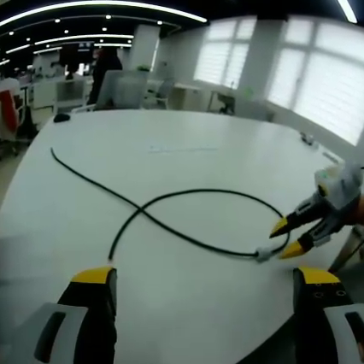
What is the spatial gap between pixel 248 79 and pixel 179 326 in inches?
135.19

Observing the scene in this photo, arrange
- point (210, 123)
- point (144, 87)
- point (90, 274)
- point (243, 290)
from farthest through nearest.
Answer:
point (144, 87) > point (210, 123) > point (243, 290) > point (90, 274)

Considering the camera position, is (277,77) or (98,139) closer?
(98,139)

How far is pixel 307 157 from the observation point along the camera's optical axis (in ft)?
3.057

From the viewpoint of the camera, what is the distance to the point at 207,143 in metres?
0.742

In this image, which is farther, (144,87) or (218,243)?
(144,87)

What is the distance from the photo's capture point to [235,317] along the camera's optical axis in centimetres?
19.9

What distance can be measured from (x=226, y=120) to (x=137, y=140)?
0.772 meters

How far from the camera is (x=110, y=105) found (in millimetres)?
1345

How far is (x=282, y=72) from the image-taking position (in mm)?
2101

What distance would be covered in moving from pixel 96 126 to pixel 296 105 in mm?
2584

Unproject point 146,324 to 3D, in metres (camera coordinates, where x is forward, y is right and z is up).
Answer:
(0.180, -0.054, -0.184)

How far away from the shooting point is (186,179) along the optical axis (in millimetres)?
481

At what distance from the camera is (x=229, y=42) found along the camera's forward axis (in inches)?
110.16

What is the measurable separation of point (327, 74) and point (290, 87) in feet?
2.131

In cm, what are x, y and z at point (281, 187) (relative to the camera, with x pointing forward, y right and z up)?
(53.9, 33.1, -1.7)

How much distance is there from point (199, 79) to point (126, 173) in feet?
13.757

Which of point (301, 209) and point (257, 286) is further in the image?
point (301, 209)

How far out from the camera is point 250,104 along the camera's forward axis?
153.5 centimetres

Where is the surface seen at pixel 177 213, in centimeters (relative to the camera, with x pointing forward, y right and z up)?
(36.9, -1.0, -6.6)

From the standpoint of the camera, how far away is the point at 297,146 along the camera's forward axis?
1107 millimetres

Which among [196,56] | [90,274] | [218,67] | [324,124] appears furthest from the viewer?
[196,56]

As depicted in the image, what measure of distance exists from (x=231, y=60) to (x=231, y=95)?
0.762 m
